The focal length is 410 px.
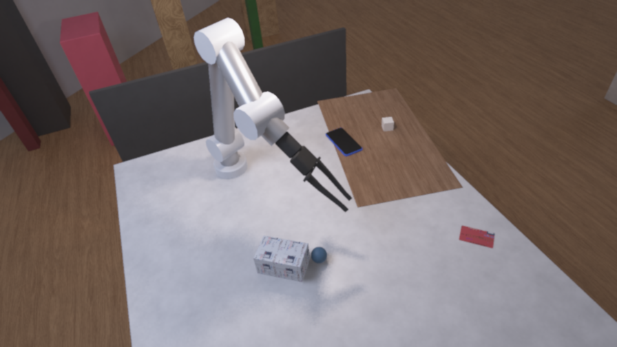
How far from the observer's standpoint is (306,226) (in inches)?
46.43

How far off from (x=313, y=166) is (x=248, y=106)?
0.677 feet

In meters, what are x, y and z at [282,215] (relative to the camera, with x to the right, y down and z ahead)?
(-0.076, 0.124, 1.217)

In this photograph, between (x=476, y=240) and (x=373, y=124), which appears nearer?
(x=476, y=240)

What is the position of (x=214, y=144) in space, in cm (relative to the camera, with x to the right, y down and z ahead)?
(-28.7, -9.0, 126.9)

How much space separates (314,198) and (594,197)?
5.442ft

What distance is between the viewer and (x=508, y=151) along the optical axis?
2.398m

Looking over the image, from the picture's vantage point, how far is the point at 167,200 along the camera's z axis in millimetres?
1301

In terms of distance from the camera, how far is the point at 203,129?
5.811ft

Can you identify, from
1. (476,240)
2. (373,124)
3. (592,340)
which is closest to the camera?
(592,340)

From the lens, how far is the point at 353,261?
108.0cm

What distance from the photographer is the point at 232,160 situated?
133.4 cm

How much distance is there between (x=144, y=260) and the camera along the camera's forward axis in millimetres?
1133

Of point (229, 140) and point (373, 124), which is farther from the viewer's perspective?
point (373, 124)

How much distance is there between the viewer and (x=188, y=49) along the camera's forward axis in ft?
7.513

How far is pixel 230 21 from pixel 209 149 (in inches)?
17.59

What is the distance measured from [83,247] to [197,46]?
154.6 cm
